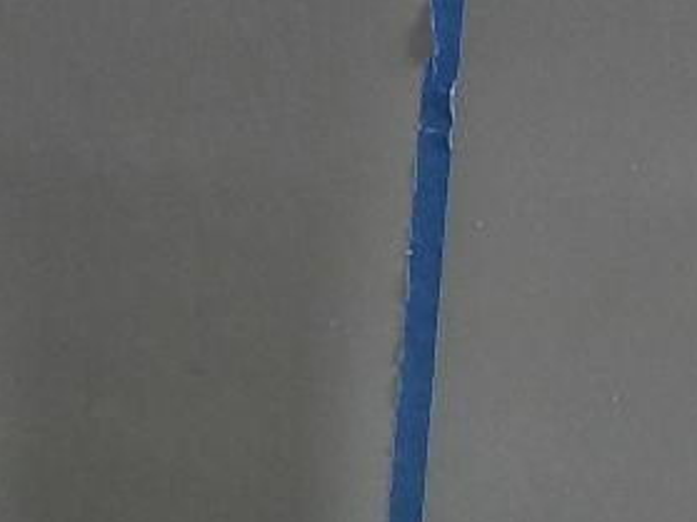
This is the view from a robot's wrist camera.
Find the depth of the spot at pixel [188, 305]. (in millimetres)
About 343 mm
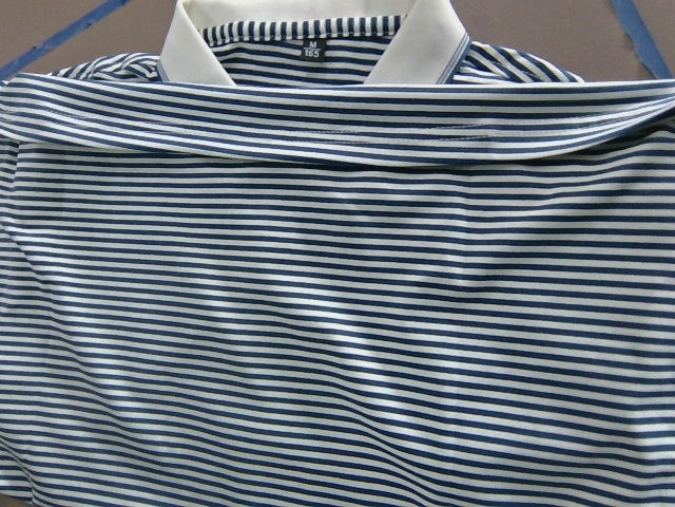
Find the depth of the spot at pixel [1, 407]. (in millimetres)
About 323 mm
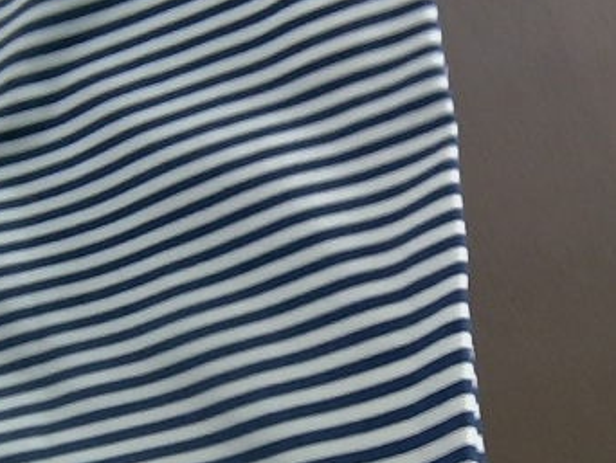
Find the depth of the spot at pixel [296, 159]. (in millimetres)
About 219 mm
